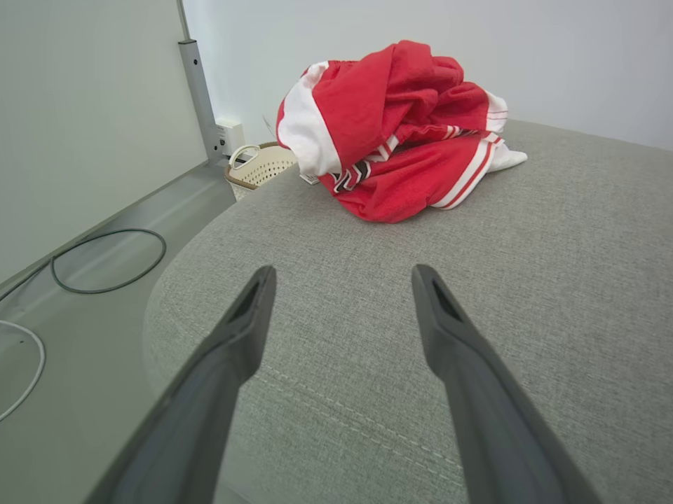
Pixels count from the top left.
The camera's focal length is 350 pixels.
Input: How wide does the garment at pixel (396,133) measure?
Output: 11.7 centimeters
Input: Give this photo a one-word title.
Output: Laundry
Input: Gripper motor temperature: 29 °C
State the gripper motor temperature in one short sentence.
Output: The gripper motor temperature is 29 °C.
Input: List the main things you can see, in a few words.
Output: Crumpled garment, grey surface, basket, cables, gripper fingers
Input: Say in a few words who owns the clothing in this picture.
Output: Can't tell from the photo
